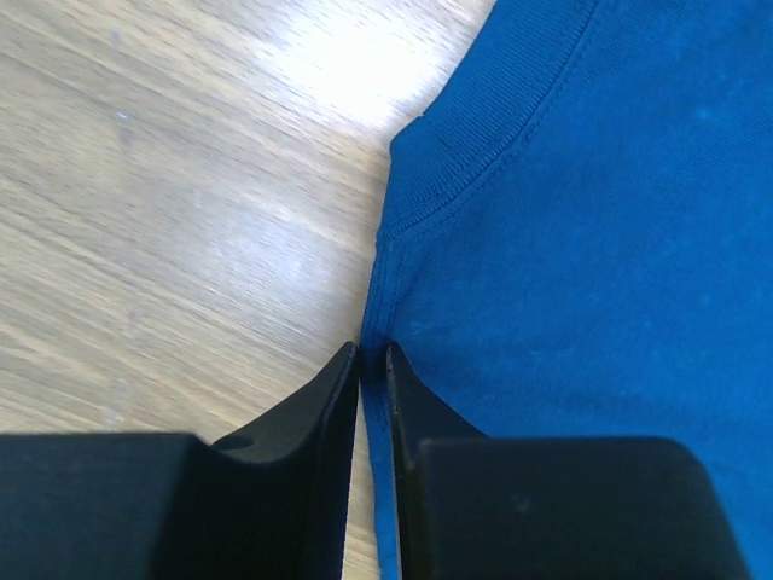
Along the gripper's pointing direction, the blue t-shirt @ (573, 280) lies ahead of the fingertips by 15 mm.
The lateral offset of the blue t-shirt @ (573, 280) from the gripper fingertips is 63 mm right.
